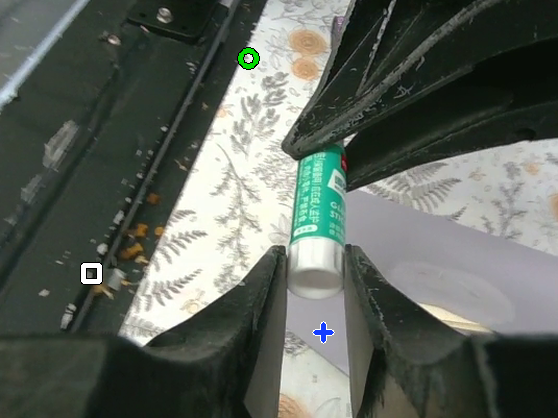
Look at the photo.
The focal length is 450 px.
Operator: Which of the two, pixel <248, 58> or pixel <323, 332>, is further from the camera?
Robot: Pixel <248, 58>, I'd say.
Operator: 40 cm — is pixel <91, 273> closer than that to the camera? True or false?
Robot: True.
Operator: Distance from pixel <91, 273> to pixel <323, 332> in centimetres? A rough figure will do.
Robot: Around 16 cm.
